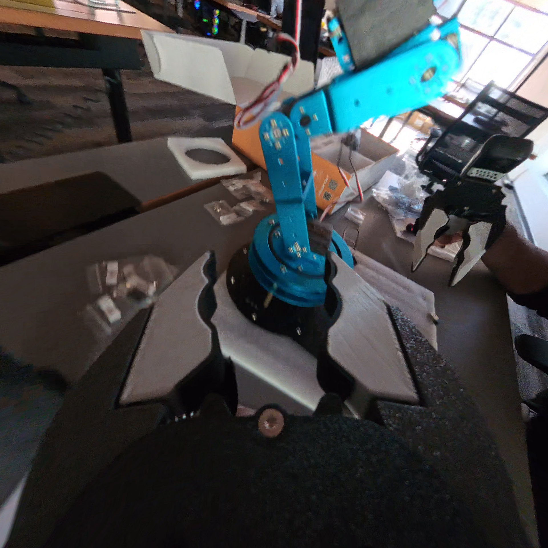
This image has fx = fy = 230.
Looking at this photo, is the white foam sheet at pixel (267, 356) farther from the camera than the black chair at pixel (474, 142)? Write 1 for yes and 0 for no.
0
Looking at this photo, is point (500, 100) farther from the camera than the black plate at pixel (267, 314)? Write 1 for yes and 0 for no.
1
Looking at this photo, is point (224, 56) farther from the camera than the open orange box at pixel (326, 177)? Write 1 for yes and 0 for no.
1
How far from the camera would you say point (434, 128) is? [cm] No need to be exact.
Around 194 cm
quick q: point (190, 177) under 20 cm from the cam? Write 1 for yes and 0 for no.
0
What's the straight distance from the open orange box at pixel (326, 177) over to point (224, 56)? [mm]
Around 602 mm
